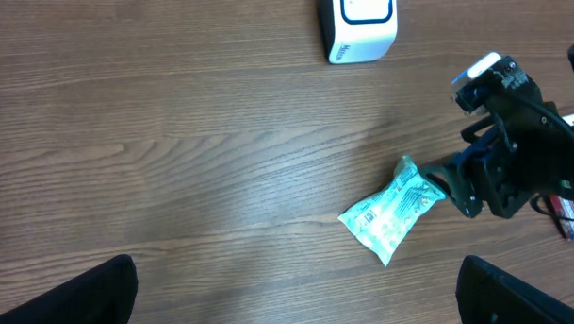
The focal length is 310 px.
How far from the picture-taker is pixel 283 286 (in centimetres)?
37.8

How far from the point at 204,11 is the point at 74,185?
28.2 centimetres

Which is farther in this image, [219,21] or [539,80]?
[539,80]

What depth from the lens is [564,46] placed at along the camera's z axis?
0.53 meters

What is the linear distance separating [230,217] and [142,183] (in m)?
0.11

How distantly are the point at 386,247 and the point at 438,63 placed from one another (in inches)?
11.82

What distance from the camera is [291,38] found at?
0.45m

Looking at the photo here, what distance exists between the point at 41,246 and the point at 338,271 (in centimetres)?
34.9

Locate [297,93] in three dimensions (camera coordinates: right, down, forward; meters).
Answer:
(0.015, -0.095, 0.430)

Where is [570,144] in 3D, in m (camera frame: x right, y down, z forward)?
(0.217, -0.013, 0.228)

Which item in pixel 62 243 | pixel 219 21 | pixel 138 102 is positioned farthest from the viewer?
pixel 219 21

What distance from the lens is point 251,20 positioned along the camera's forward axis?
441mm

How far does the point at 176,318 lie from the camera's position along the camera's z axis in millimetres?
352

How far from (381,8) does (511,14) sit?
0.30 metres

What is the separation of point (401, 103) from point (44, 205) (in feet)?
1.58

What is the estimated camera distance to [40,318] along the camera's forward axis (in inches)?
2.46

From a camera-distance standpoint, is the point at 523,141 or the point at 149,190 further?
the point at 149,190

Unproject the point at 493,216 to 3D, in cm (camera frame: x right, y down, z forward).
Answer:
(30.5, 8.1, 44.2)

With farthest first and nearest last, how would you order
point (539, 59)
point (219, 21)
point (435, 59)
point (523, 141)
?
1. point (539, 59)
2. point (435, 59)
3. point (219, 21)
4. point (523, 141)

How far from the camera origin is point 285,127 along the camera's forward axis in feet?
1.37

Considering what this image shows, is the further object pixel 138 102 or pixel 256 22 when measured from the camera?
pixel 256 22

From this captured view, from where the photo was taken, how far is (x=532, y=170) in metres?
0.25

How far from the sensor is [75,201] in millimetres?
359
